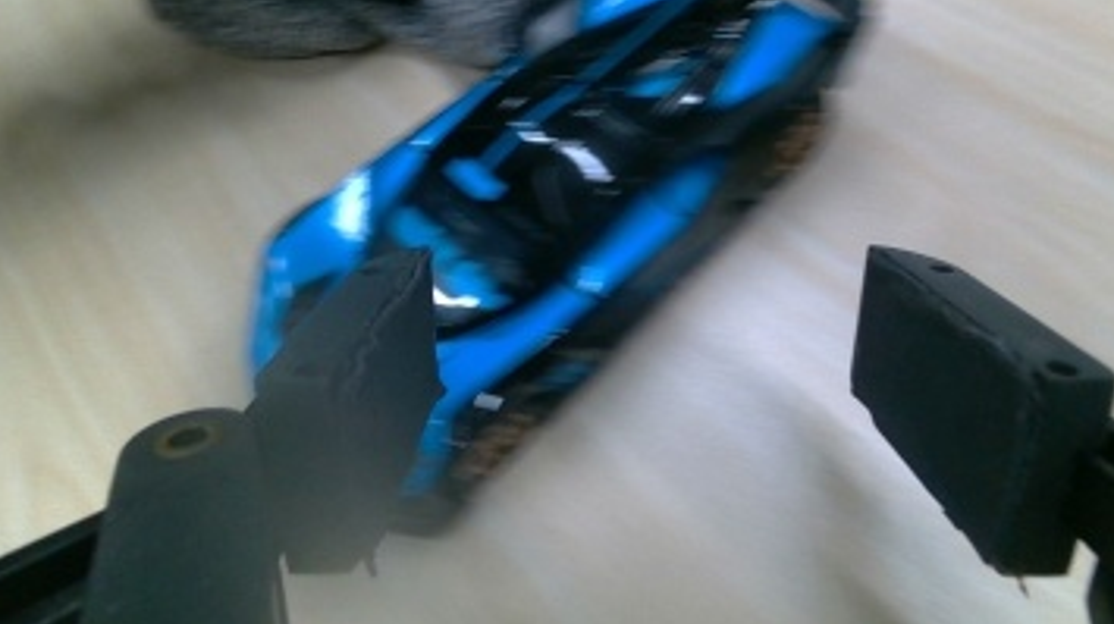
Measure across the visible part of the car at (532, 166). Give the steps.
Real size ≈ 6.0 cm
Endpoints: (462, 98), (662, 293)
Size in pixels = √((662 − 462)² + (293 − 98)²) = 279 px
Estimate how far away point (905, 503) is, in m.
0.120
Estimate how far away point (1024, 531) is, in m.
0.066
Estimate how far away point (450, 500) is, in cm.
12.7
